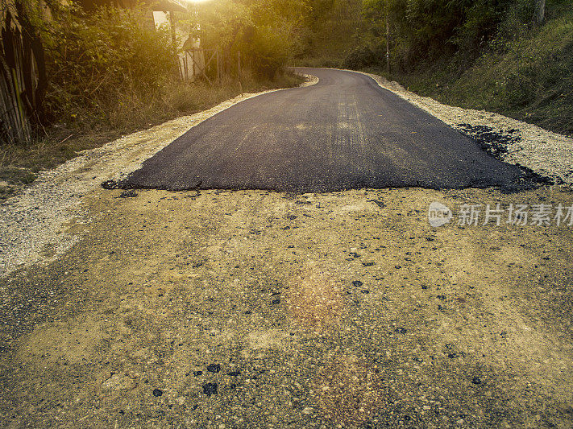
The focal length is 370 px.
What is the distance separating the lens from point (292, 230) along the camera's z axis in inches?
140

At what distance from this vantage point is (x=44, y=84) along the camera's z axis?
6660mm

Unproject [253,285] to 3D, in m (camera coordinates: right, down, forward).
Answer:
(-0.25, 0.54, 2.77)

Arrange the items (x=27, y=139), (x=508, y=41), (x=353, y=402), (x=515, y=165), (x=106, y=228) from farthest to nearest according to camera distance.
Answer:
(x=508, y=41)
(x=27, y=139)
(x=515, y=165)
(x=106, y=228)
(x=353, y=402)

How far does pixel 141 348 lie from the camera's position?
2.23m

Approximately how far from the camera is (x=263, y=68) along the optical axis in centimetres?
2081

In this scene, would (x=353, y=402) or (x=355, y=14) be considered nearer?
(x=353, y=402)

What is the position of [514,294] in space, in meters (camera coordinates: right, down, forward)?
(1.62, 0.57, 2.60)

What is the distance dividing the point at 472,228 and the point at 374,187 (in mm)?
1263

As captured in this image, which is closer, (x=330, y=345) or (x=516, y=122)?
(x=330, y=345)

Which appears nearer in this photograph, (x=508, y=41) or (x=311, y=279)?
(x=311, y=279)

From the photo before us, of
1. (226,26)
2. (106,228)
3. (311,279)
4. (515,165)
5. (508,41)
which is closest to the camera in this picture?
(311,279)

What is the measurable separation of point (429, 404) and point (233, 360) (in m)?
1.07

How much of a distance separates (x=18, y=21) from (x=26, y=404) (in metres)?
6.58

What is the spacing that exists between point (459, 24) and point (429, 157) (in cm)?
1583

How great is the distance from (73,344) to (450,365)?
226 cm

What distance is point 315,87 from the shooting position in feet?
59.0

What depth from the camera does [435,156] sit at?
526 centimetres

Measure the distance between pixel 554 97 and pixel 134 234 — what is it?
8.48 metres

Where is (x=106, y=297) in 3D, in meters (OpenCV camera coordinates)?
(-1.32, 0.61, 2.68)

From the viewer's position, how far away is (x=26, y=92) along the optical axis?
248 inches

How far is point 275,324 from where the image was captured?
2.38 metres

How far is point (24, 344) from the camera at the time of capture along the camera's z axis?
7.48 feet
